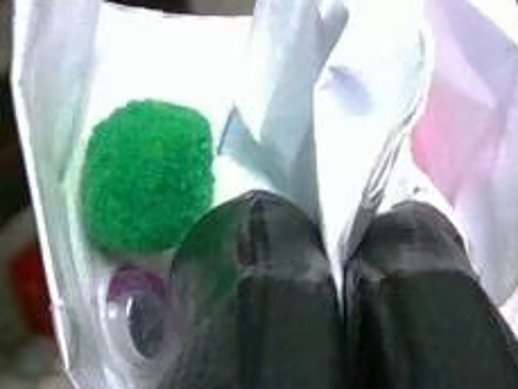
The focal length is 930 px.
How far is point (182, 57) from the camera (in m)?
0.126
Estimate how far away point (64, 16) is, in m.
0.113
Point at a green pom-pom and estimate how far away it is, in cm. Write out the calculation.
Position in the image: (150, 154)
Edge pixels: (147, 100), (147, 252)
Size in the image = 252 - 100 = 152 px
Actual size ≈ 2.0 cm
Distance from the camera = focal length · actual size / size in the image = 930 · 2.0 / 152 = 12.2 cm
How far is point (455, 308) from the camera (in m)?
0.071
